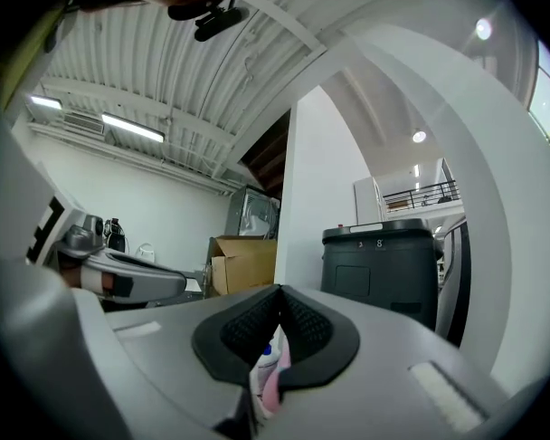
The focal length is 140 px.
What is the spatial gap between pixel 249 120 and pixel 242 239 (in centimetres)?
140.0

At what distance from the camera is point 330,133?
146.8cm

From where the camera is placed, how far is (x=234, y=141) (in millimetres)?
1795

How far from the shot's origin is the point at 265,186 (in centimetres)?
259.5

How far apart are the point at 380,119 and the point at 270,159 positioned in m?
5.064

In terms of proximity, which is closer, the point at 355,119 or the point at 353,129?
the point at 355,119

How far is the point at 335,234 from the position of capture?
0.571 metres

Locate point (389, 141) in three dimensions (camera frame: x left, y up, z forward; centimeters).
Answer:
(-432.6, 299.4, 382.0)

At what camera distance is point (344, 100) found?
3456 mm

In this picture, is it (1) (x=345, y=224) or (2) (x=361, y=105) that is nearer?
(1) (x=345, y=224)

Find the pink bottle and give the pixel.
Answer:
[272, 388]

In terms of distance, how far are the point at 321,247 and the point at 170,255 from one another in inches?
117.03

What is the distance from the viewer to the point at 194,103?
1.378 m

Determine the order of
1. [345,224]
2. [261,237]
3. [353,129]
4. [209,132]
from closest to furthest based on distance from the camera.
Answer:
[345,224] < [261,237] < [209,132] < [353,129]

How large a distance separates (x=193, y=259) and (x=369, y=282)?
3.198 metres

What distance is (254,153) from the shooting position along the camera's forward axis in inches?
85.38

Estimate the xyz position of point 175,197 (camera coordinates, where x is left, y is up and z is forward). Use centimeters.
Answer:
(219.6, 48.7, 265.9)

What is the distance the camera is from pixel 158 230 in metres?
2.360
